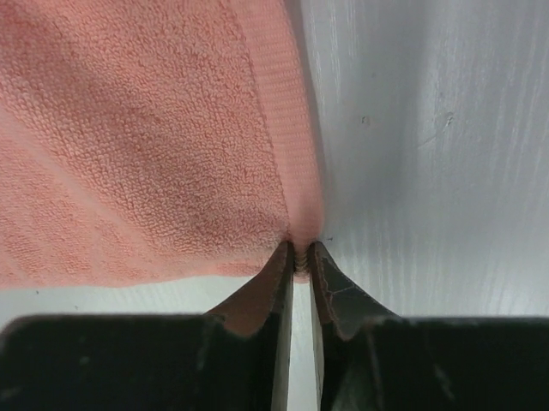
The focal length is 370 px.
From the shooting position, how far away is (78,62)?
12.2cm

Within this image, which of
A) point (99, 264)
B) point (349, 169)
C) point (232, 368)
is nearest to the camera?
point (232, 368)

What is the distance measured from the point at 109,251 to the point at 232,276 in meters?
0.06

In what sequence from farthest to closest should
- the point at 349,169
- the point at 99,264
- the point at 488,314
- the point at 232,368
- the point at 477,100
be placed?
the point at 99,264
the point at 488,314
the point at 349,169
the point at 477,100
the point at 232,368

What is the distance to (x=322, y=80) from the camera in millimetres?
114

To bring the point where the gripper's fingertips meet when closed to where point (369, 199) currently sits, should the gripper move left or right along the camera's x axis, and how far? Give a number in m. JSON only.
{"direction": "right", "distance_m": 0.024}

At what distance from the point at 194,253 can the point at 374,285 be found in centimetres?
7.8

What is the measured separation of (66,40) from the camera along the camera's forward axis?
119 millimetres

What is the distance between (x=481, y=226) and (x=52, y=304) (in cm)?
21.5

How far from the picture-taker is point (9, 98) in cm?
13.0

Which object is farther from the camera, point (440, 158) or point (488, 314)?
point (488, 314)

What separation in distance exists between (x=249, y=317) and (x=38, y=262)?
5.90 inches

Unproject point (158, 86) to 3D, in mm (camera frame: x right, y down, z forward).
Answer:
(-37, -38, 123)

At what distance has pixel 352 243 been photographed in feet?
0.48

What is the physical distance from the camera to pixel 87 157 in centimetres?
13.8

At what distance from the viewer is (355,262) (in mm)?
152

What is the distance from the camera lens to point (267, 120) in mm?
123

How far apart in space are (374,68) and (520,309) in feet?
0.40

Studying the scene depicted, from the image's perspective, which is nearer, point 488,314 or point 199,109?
point 199,109

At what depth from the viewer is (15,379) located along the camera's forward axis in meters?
0.03

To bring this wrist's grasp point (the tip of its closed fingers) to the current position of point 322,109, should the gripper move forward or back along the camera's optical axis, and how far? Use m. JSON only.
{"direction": "back", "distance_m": 0.030}

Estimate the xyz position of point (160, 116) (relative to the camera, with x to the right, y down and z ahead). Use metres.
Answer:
(-0.038, -0.030, 0.128)

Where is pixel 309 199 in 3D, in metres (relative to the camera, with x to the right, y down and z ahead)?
(0.013, -0.002, 0.137)

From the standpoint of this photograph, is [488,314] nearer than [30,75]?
No

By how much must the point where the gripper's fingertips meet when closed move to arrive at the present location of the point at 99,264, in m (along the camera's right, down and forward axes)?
(-0.091, 0.010, 0.028)

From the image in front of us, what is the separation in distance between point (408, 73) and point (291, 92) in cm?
3.6

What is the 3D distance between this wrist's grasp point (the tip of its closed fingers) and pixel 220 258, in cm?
3.4
